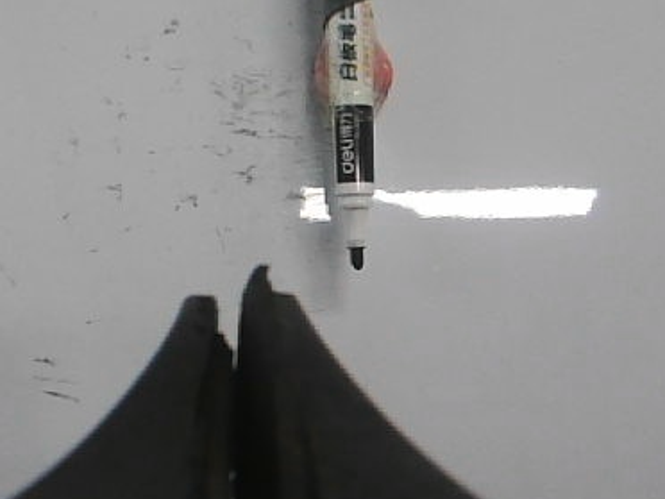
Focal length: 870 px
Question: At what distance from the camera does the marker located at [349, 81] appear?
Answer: 30.8 cm

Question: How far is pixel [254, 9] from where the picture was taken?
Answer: 33.2 cm

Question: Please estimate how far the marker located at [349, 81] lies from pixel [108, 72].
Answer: 9.5 cm

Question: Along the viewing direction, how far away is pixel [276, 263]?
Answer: 33.2 cm

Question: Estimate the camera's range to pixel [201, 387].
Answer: 9.7 cm

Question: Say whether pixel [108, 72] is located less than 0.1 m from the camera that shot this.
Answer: no

